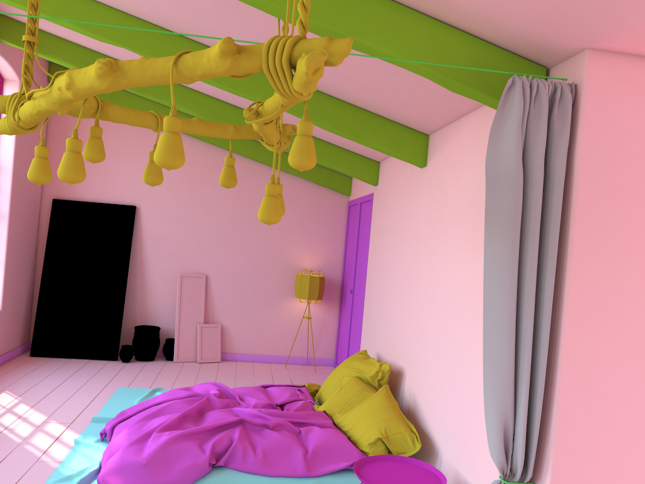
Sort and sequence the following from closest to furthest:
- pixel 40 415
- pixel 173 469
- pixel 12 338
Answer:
pixel 173 469 → pixel 40 415 → pixel 12 338

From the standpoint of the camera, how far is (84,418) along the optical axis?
5.40 metres

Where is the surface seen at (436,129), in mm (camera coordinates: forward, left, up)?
(4777, -972, 1017)

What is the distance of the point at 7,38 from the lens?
6199 mm

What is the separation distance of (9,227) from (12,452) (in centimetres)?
352

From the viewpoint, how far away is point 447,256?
14.2ft

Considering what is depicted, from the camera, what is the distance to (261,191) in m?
8.48

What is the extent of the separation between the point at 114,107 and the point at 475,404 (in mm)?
2771

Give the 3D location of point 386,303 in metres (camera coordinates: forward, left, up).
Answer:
(5.98, -0.68, -0.59)

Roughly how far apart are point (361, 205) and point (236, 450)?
14.4ft

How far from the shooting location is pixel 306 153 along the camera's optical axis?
193 cm

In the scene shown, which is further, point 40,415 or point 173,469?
point 40,415

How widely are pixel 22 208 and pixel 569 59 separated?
6.95m

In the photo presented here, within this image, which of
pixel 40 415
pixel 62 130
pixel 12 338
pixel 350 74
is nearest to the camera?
pixel 350 74

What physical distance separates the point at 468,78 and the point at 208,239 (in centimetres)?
601

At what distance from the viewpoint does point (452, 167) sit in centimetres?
437

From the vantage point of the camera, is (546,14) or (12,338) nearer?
(546,14)

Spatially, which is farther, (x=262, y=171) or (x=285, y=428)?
(x=262, y=171)

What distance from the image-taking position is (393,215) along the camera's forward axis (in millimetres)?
5997

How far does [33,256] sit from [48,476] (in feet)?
15.2

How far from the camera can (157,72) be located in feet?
6.17

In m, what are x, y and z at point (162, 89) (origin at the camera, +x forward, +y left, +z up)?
(6.45, 1.84, 1.83)

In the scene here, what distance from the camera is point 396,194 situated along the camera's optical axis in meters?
5.94
